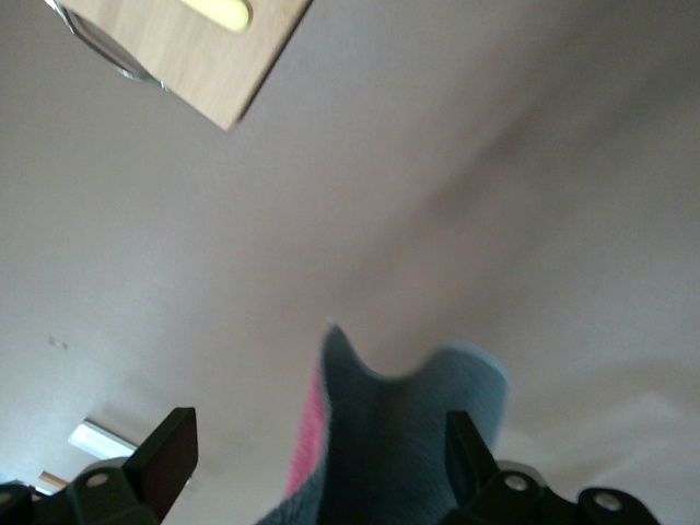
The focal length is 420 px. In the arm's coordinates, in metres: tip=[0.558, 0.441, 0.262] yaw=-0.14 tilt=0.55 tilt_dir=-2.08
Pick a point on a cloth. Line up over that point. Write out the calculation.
Cloth: at (368, 462)
Where the gripper would land: (324, 418)
Error right in the image ≈ 0.018 m
Error up in the image ≈ -0.018 m
Image right, in the arm's axes = (cos(yaw), sin(yaw)) = (cos(-0.14), sin(-0.14)) = (0.990, -0.140)
Image up, in the arm's axes = (-sin(yaw), cos(yaw)) = (0.140, 0.990)
Move = error right · image right + error up · image up = 0.018 · (0.990, -0.140) + (-0.018) · (0.140, 0.990) = (0.015, -0.020) m
Goal = tip + move = (0.558, 0.441) + (0.015, -0.020) = (0.573, 0.421) m
Length of the move = √(0.015² + (-0.020)²) = 0.025 m
Lined up before moving (within 0.02 m)? 0.025 ≥ 0.02, so no
